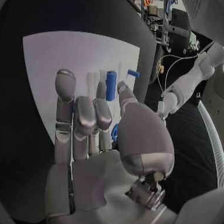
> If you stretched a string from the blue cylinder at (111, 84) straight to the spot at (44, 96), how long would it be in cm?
14.3
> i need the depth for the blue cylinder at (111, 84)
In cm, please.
18.5
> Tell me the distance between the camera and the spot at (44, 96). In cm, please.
9.8
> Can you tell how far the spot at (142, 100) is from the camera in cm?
73.1
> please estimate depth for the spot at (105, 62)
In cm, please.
18.2
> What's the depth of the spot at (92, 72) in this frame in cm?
16.2
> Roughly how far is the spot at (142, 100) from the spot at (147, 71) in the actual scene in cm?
25.4
